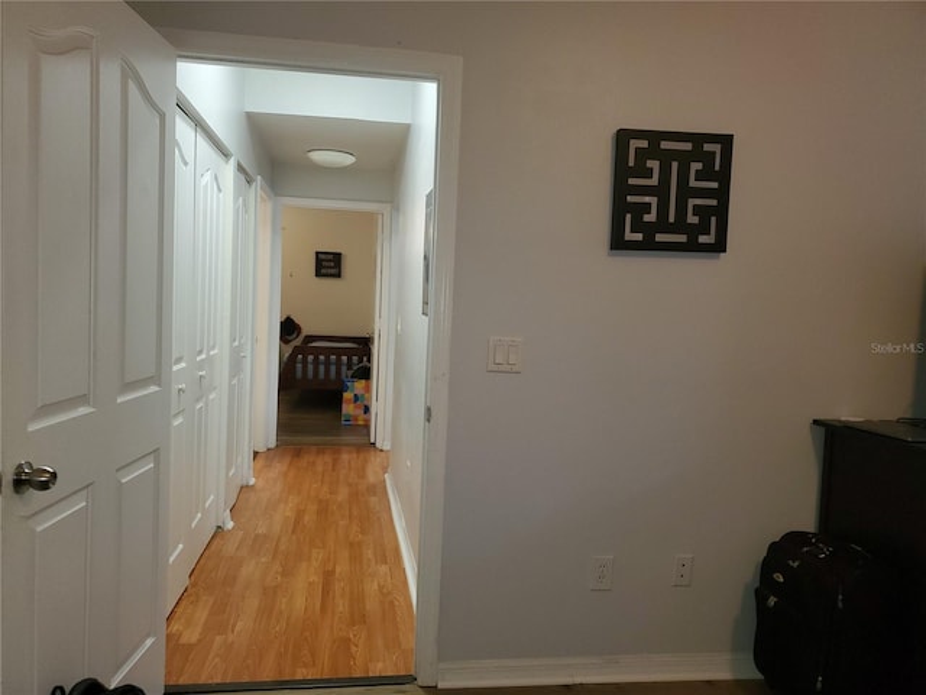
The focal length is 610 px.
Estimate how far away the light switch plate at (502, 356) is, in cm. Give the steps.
Edges: (504, 336), (504, 372)
Physical span ~ 11.5 cm
Span in the image = 372 - 336 = 36 px
Distance from the camera = focal length * physical span / span in the image = 610 * 11.5 / 36 = 194.9 cm
